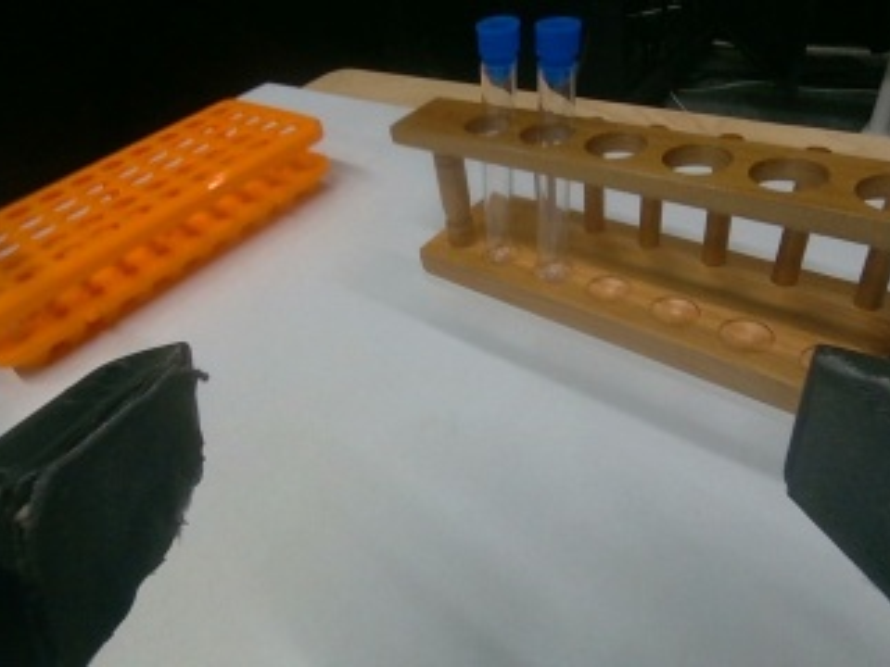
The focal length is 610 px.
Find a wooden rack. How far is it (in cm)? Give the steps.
Position in the image: (727, 312)
Edge pixels: (687, 370), (718, 136)
Apparent span = √((718 - 687)² + (370 - 136)²) = 236 px
Actual span ≈ 9.0 cm
Depth = focal length × actual span / apparent span = 610 × 9.0 / 236 = 23.3 cm
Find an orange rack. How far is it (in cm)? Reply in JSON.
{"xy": [84, 248], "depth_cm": 33.1}
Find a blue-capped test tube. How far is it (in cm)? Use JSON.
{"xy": [499, 29], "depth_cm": 23.1}
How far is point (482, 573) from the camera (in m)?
0.20
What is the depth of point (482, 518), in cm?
21.7
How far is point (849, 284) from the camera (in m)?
0.25
